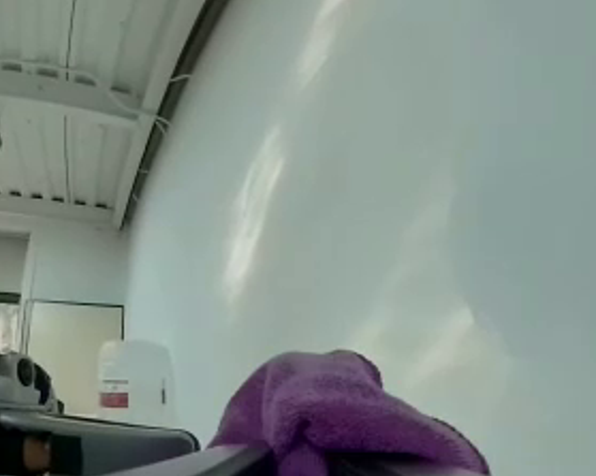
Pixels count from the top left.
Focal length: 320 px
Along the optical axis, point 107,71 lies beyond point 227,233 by 45.1 inches.
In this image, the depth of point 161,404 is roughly 45.6 inches.
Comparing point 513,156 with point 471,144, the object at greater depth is point 471,144.
